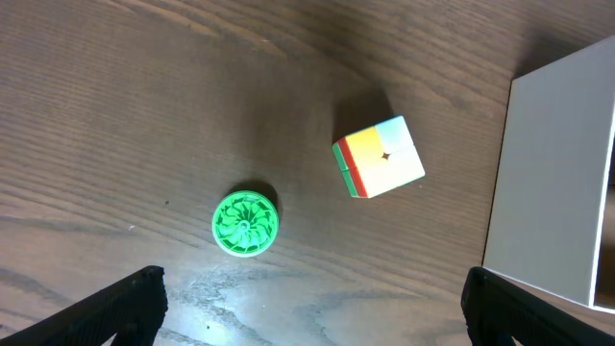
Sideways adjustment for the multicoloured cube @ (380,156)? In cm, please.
Right: 5.3cm
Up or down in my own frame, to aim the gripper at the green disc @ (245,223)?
Down
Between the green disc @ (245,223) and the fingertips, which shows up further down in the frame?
The fingertips
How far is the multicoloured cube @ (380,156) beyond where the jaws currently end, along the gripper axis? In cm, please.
14.4cm
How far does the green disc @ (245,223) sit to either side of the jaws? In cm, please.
Left: 4.9cm
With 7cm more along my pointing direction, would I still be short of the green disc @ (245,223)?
Yep
